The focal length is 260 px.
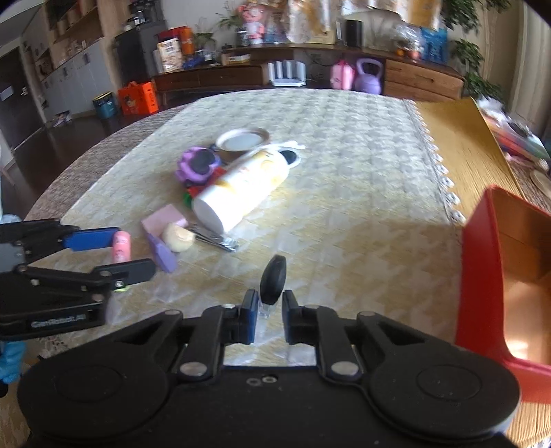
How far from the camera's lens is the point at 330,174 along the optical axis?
30.8cm

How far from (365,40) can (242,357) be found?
2.032 m

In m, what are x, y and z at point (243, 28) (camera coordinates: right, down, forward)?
(-0.210, -1.608, 1.503)

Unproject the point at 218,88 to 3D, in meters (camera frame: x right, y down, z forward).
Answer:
(-0.416, -1.177, 1.792)

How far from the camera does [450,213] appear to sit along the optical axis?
0.246m

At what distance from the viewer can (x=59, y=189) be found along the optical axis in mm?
387

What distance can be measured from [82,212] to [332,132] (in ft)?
1.360

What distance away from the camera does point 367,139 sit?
14.54 inches

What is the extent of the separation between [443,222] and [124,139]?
620 mm

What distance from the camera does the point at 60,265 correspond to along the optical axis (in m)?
0.242

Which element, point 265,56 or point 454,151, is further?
point 265,56

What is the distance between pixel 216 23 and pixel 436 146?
223.8cm

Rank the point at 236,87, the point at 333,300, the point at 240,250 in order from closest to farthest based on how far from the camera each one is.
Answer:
the point at 333,300
the point at 240,250
the point at 236,87

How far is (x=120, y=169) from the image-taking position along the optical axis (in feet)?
1.246

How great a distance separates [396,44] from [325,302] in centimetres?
177.6

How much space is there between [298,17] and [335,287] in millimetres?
1930

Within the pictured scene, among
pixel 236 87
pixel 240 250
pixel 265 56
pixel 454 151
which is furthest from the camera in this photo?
pixel 236 87

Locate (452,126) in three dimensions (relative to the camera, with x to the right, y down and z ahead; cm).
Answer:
(39.0, -23.3, 41.2)

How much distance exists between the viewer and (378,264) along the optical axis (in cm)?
21.4

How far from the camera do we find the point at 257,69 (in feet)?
5.133

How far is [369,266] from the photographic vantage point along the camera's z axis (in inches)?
8.38

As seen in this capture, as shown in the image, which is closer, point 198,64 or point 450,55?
point 450,55

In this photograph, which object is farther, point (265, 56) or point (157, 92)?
point (157, 92)
